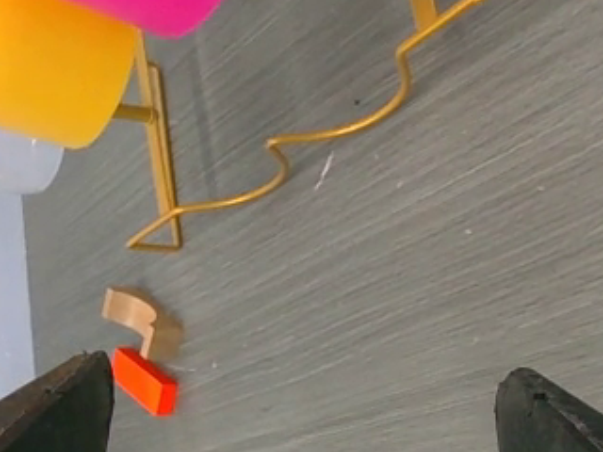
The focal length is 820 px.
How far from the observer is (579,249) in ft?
1.164

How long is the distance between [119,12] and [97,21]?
35 mm

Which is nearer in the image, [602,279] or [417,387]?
[602,279]

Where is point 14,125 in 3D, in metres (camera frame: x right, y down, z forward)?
(-0.112, -0.039, 0.323)

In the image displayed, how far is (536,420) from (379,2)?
14.84 inches

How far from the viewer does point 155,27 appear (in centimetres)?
28.4

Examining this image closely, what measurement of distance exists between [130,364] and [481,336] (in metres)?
0.312

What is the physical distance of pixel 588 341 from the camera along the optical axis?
34.6 centimetres

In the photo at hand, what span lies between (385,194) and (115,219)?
0.306m

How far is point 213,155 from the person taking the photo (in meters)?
0.578

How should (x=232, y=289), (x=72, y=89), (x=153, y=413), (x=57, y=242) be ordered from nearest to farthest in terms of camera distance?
(x=72, y=89) < (x=232, y=289) < (x=153, y=413) < (x=57, y=242)

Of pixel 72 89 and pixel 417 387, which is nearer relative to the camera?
pixel 72 89

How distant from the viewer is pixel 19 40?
11.60 inches

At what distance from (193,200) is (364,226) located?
177 millimetres

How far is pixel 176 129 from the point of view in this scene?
2.033 feet

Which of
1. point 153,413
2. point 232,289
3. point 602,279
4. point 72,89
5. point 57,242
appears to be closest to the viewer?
point 72,89

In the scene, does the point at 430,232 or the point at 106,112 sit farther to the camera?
the point at 430,232

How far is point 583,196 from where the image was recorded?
0.357 meters

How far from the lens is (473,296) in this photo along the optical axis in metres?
0.395

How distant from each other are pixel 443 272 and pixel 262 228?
0.503ft

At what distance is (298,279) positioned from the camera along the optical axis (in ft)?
1.623

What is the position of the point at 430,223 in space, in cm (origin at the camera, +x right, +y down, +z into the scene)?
(6.7, -0.1, 42.1)

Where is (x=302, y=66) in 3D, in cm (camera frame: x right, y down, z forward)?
(0.1, -9.7, 51.3)
